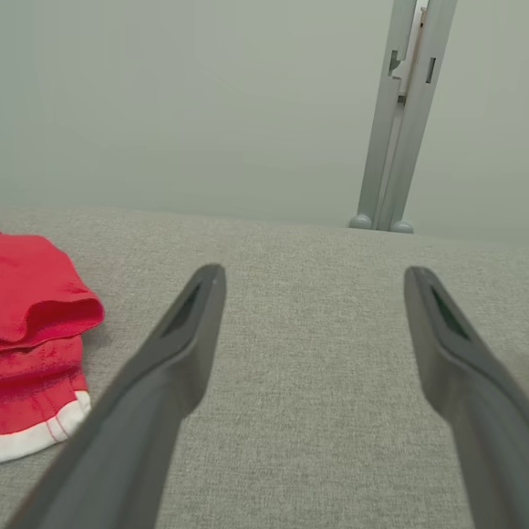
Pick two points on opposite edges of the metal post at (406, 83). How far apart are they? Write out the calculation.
Physical span ≈ 8.4 cm
Edge pixels: (379, 78), (435, 90)
Span in pixels = √((435 − 379)² + (90 − 78)²) = 57 px
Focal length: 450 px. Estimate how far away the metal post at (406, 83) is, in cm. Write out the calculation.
Distance from the camera = focal length × physical span / span in pixels = 450 × 8.4 / 57 = 66.3 cm
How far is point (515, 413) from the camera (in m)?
0.07
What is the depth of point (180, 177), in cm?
73.9
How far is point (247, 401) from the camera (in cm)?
24.1
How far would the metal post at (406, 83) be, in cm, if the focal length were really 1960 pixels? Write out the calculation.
Distance from the camera = focal length × physical span / span in pixels = 1960 × 8.4 / 57 = 288.8 cm
